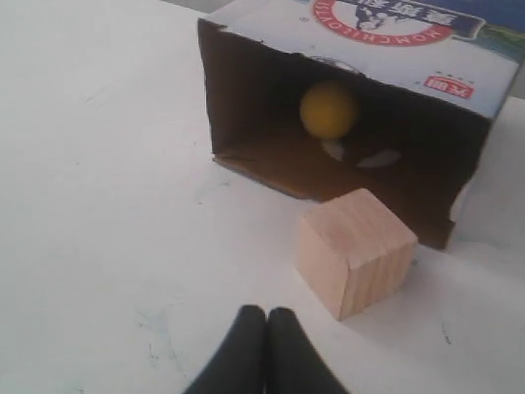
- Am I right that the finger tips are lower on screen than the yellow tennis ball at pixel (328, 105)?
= yes
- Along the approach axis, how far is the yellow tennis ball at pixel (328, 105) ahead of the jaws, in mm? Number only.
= 357
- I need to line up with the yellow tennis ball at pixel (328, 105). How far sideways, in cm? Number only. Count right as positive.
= 6.2
